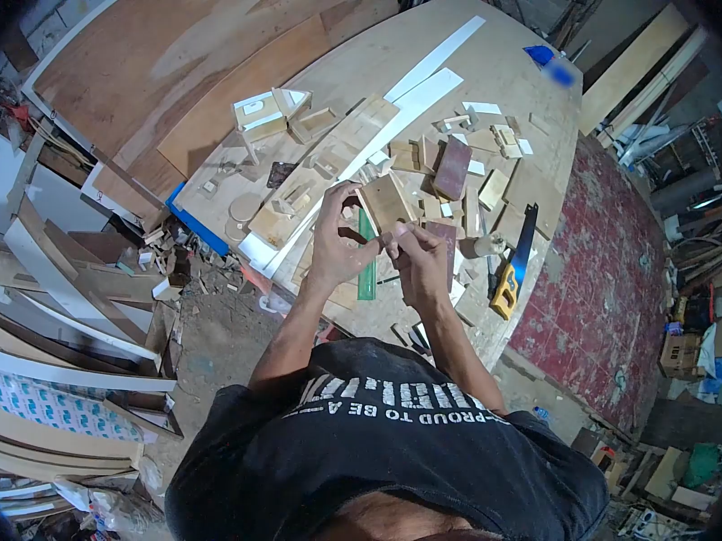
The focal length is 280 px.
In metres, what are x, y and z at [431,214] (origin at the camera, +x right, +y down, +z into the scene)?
(0.207, -0.167, 0.792)

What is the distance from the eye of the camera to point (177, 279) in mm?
1330

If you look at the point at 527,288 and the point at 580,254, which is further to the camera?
the point at 580,254

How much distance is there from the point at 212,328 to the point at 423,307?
4.563 feet

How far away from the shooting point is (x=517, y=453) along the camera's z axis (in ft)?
0.62

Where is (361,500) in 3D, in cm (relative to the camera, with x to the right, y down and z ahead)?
(0.1, 20.0, 18.0)

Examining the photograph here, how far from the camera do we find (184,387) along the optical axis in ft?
4.20

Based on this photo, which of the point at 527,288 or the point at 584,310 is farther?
the point at 584,310

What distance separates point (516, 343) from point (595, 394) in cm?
117.1

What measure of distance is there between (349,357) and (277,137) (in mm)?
730

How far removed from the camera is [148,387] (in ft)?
3.90

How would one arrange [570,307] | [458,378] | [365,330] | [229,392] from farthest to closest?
[570,307]
[365,330]
[458,378]
[229,392]

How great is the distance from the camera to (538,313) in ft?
4.86

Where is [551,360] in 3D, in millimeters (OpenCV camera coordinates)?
(1263, 582, 1453)

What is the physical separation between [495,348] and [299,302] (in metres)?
0.68

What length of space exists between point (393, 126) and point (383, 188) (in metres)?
0.59

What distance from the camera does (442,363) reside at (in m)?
0.39

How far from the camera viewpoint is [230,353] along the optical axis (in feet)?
4.48

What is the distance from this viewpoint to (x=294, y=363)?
0.38 m

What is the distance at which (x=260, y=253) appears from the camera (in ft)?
2.32

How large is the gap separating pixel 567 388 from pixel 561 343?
0.37m

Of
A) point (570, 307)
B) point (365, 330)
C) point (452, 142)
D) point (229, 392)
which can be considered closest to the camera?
point (229, 392)
